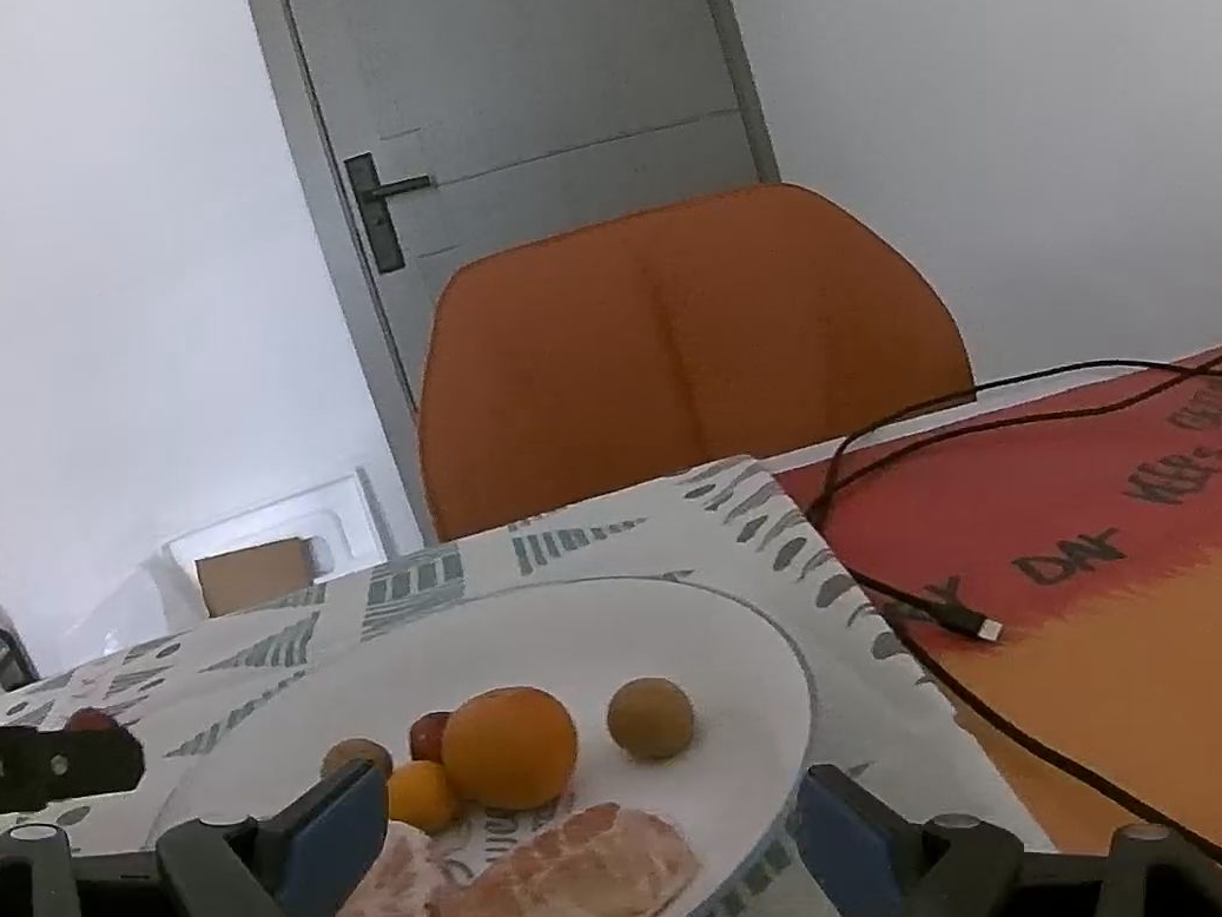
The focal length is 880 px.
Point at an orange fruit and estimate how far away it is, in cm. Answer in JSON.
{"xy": [506, 741], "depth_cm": 25.9}
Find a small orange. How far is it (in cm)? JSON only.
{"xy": [421, 799], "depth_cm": 26.4}
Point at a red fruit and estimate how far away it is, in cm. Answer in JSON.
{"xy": [428, 736], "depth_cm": 28.6}
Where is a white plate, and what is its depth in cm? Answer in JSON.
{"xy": [578, 640], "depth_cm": 32.2}
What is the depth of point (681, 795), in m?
0.253
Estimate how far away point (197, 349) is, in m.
1.610
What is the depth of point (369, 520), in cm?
175.0
